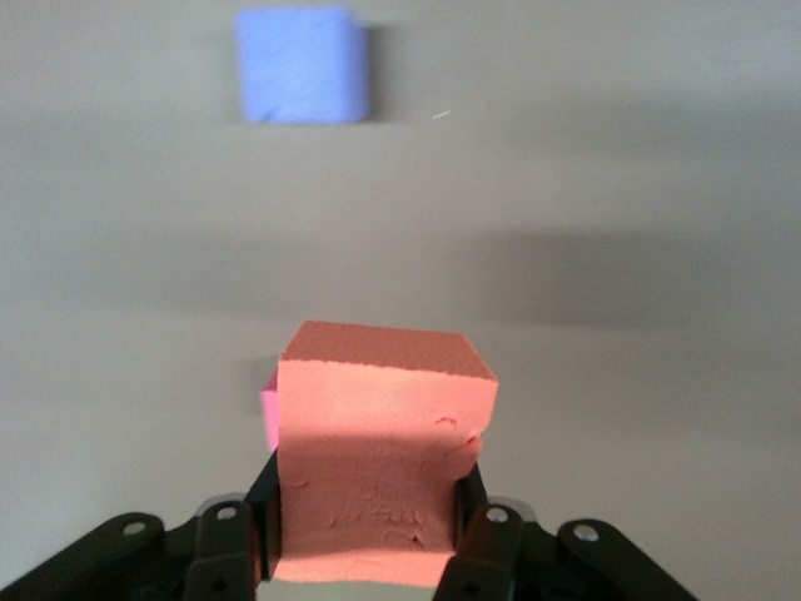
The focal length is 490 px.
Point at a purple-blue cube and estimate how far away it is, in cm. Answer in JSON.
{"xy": [302, 53], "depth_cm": 27.3}
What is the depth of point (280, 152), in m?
0.353
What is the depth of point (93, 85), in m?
0.349
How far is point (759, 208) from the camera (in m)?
0.328
